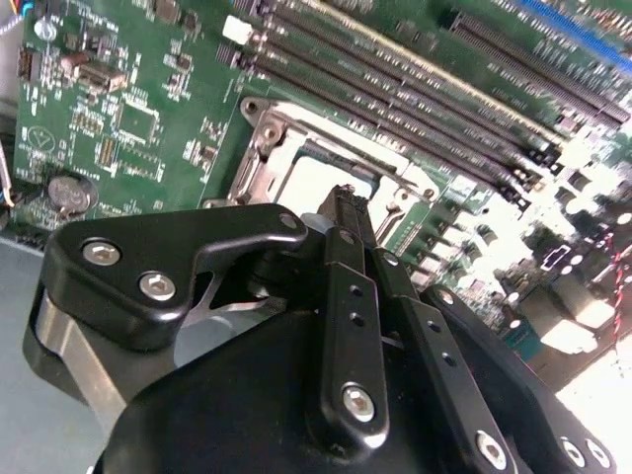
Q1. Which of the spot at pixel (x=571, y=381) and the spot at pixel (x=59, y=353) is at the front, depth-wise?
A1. the spot at pixel (x=59, y=353)

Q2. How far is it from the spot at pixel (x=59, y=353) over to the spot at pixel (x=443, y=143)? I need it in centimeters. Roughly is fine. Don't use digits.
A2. sixteen centimetres

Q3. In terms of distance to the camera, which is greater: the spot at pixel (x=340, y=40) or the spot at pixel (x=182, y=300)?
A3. the spot at pixel (x=340, y=40)

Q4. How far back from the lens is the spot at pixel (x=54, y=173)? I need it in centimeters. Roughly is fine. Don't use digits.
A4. nineteen centimetres

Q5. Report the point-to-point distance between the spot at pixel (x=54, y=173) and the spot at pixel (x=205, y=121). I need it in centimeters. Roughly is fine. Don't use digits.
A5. eight centimetres

